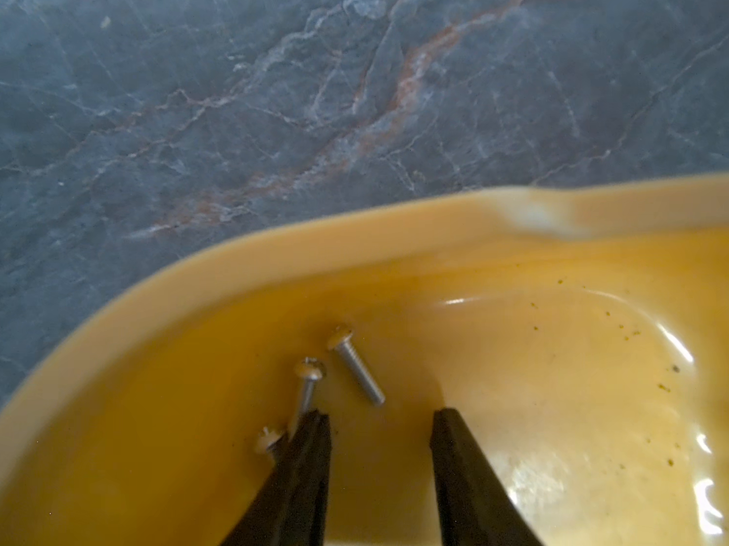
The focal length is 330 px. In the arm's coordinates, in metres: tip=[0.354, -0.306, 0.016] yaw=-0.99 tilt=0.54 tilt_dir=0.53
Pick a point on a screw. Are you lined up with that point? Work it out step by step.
Screw: at (340, 341)
Where the gripper would land: (375, 430)
Offset right in the picture ≈ -0.010 m
Offset up in the picture ≈ 0.025 m
Picture right, in the arm's axes = (cos(yaw), sin(yaw)) = (cos(-0.99), sin(-0.99)) = (0.549, -0.836)
Picture up, in the arm's axes = (-sin(yaw), cos(yaw)) = (0.836, 0.549)
Move = offset right · picture right + offset up · picture up = -0.010 · (0.549, -0.836) + 0.025 · (0.836, 0.549) = (0.015, 0.022) m
Target = tip + move = (0.354, -0.306) + (0.015, 0.022) = (0.369, -0.284) m
Length of the move = √(0.015² + 0.022²) = 0.027 m
Lined up (within 0.02 m)? 0.027 ≥ 0.02, so no
